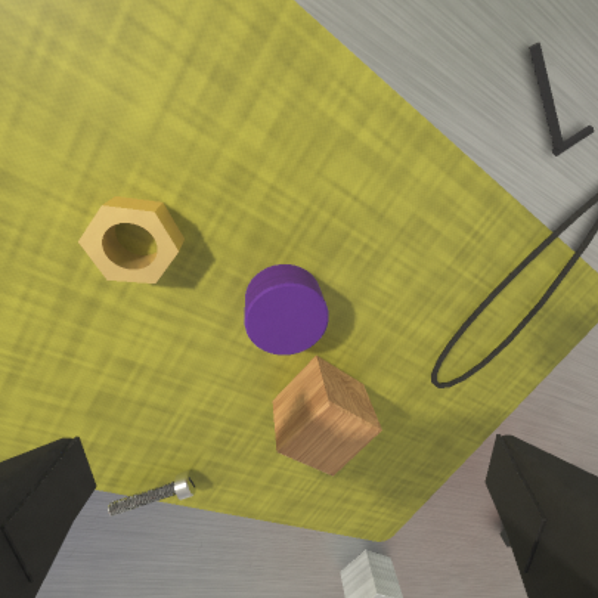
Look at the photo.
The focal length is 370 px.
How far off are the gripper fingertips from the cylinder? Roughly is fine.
Close to 8 centimetres.

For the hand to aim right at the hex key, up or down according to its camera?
Should be up.

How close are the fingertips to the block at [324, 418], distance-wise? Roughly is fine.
That's about 9 centimetres.

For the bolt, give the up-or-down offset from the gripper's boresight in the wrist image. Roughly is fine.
Offset is 12 centimetres down.

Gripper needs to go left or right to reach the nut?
From what I can see, left.

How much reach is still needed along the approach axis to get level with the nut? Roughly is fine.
About 8 centimetres, forward only.

